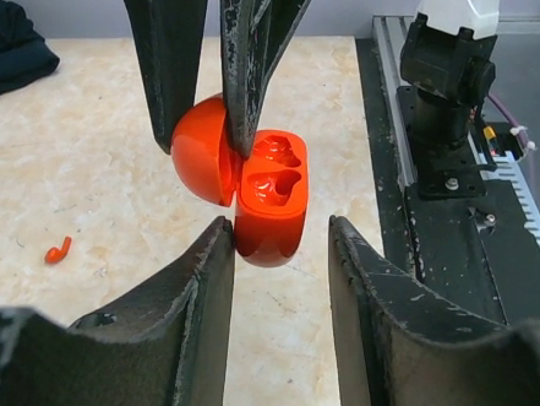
Looking at the black base rail located at column 457, row 241 and the point at column 250, row 190, what sits nearer the lens is the point at column 250, row 190.
The range offset of the point at column 307, row 72 beyond the tiny red earbud located at column 60, row 254 is 8.1 in.
Measured in 3D, the distance from the point at column 418, row 70 to the tiny red earbud located at column 60, row 254 is 15.5 in.
The point at column 185, row 85 has a depth from the camera of 6.1 in.
